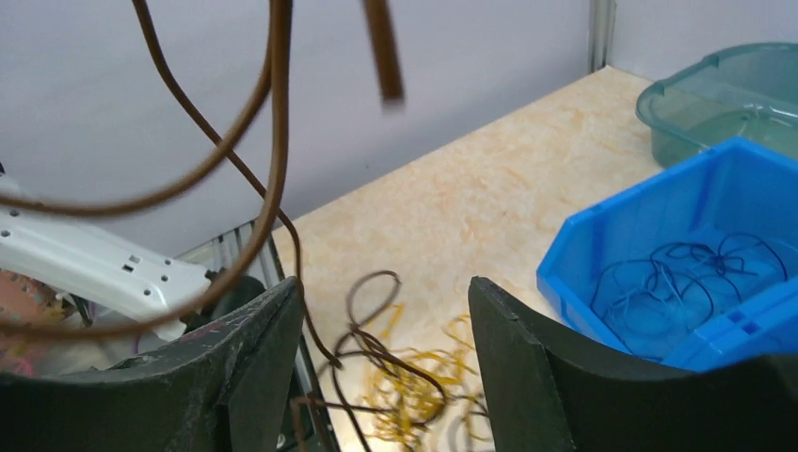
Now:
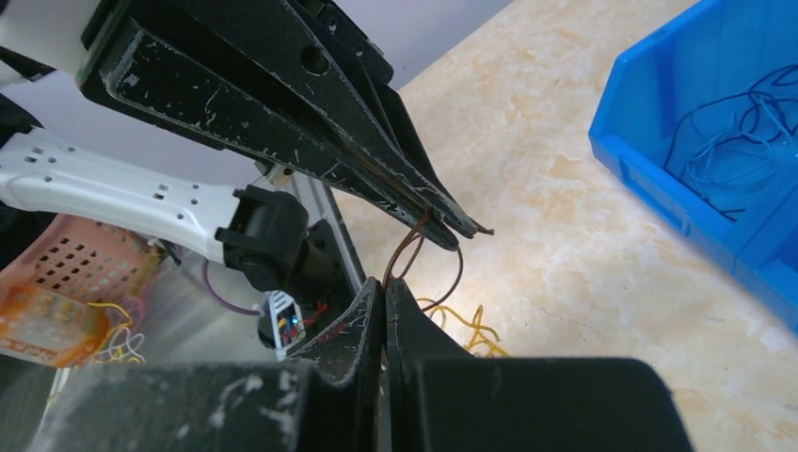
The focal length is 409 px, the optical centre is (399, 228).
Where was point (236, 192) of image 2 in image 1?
[209, 273]
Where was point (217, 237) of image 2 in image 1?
[183, 320]
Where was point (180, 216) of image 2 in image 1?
[147, 292]
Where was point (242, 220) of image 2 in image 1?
[209, 302]
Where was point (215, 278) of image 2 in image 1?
[134, 347]
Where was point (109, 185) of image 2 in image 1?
[73, 250]
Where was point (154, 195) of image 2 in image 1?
[123, 266]
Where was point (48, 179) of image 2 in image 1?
[5, 234]
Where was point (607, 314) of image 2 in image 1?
hidden
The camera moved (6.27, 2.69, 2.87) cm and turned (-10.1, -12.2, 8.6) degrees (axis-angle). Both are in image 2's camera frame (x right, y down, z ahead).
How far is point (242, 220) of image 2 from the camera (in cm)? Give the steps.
Same point in image 1: (209, 302)
Lens distortion: small
Without the rotation = (209, 302) rotated by (10.1, 12.2, -8.6) degrees = (316, 246)
Shift in x = 316 - 242 = 74 px
Pixels from centre = 316 - 399 = -83 px
Depth = (focal length * move right - pixels from centre * move ahead) / shift = (409 * 6.27 - (-83) * 2.87) / 74 = (2564.43 - (-238.21)) / 74 = 2802.64 / 74 = 37.9 cm
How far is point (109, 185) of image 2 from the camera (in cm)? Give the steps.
Same point in image 1: (73, 250)
Lens distortion: small
Without the rotation = (73, 250) rotated by (10.1, 12.2, -8.6) degrees = (198, 216)
Shift in x = 198 - 109 = 89 px
Pixels from centre = 198 - 399 = -201 px
Depth = (focal length * move right - pixels from centre * move ahead) / shift = (409 * 6.27 - (-201) * 2.87) / 89 = (2564.43 - (-576.87)) / 89 = 3141.3 / 89 = 35.3 cm
